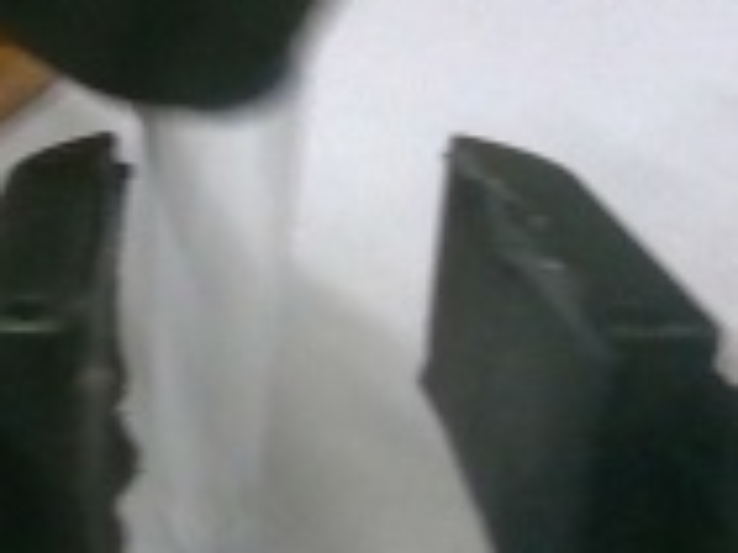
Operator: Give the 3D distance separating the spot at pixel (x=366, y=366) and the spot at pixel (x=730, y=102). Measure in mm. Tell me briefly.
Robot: Roughly 129 mm.
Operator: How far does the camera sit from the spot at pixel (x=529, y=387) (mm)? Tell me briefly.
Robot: That's 113 mm.
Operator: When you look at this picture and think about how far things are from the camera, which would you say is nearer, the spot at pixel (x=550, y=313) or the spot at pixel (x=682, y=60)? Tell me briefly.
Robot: I'd say the spot at pixel (x=550, y=313).
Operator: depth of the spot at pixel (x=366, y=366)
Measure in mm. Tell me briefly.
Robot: Close to 251 mm.
